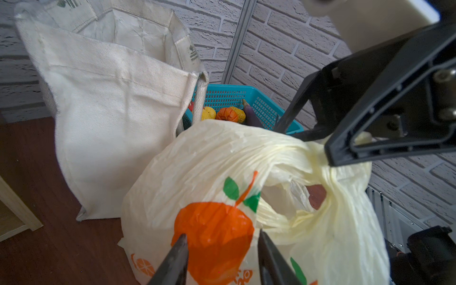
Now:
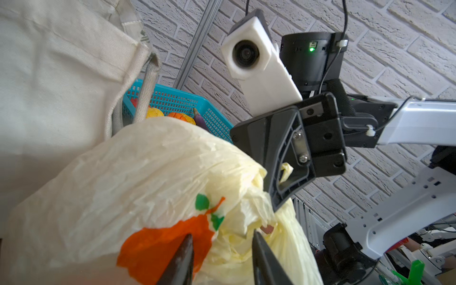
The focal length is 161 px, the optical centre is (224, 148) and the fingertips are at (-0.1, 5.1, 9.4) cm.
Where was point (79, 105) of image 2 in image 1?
[153, 127]
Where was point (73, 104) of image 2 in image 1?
[150, 127]
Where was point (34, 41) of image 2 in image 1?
[124, 90]
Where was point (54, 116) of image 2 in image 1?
[140, 138]
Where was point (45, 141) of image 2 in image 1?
[136, 156]
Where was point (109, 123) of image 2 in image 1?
[174, 138]
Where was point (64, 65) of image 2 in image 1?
[142, 102]
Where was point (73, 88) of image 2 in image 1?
[149, 116]
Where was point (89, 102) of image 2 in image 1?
[160, 124]
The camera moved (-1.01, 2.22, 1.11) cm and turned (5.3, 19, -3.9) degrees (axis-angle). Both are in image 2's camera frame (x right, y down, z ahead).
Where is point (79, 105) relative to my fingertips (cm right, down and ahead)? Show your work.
Same point in image 1: (153, 127)
Lens distortion: small
With the camera's turn undone = (153, 127) rotated by (-5.3, -19, 3.9) degrees = (78, 131)
Shift in y = 131 - 105 = 26 px
Pixels from centre = 131 - 148 = -17 px
Depth = (focal length * move down - pixels from centre * move ahead) / shift = (161 * 2.22 - (-17) * 1.11) / 26 = (357.42 - (-18.87)) / 26 = 376.29 / 26 = 14.5 cm
Right of the camera: about -13.1 cm
Down from the camera: about -3.7 cm
Offset = (right, down, depth) - fingertips = (-13.1, -3.7, 14.5) - (-0.1, 5.1, 9.4) = (-13.0, -8.8, 5.1) cm
Between the fingers? no
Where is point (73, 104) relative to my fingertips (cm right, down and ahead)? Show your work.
Same point in image 1: (150, 127)
Lens distortion: small
With the camera's turn undone = (150, 127) rotated by (-5.3, -19, 3.9) degrees = (73, 130)
Shift in y = 130 - 104 = 26 px
Pixels from centre = 130 - 148 = -18 px
Depth = (focal length * move down - pixels from centre * move ahead) / shift = (161 * 2.22 - (-18) * 1.11) / 26 = (357.42 - (-19.98)) / 26 = 377.4 / 26 = 14.5 cm
Right of the camera: about -13.6 cm
Down from the camera: about -3.8 cm
Offset = (right, down, depth) - fingertips = (-13.6, -3.8, 14.5) - (-0.1, 5.1, 9.4) = (-13.5, -8.9, 5.1) cm
Between the fingers? no
